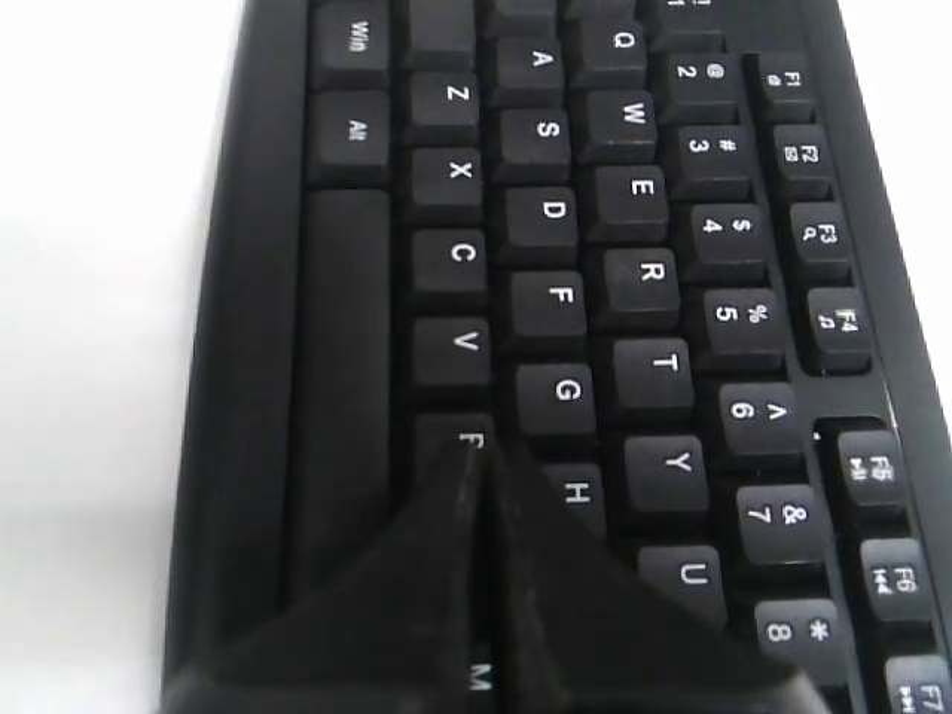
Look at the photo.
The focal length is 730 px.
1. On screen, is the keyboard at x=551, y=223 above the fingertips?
Yes.
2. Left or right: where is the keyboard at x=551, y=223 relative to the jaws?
Right.
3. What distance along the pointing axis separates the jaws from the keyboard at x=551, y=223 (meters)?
~0.046 meters.
